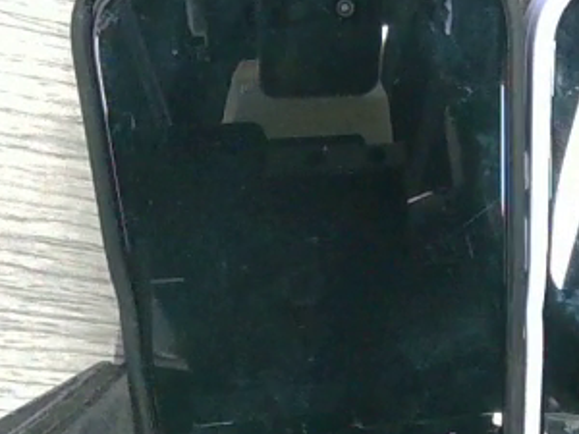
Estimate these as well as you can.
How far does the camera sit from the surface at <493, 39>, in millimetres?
around 130 millimetres
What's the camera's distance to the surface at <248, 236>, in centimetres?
around 13.7 centimetres
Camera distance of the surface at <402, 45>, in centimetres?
around 13.0 centimetres
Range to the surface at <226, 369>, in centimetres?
around 14.3 centimetres
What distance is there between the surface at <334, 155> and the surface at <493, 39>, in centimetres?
around 3.4 centimetres
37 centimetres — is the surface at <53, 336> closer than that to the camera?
yes
